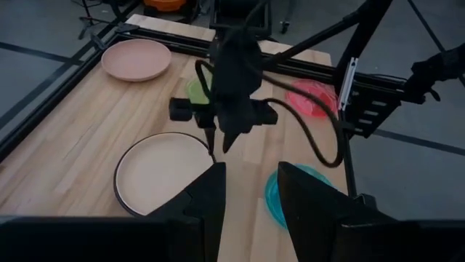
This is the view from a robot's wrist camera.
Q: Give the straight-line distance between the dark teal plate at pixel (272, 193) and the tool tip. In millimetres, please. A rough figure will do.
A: 409
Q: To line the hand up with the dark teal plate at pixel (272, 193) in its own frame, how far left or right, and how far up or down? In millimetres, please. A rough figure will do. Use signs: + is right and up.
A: [69, -234]
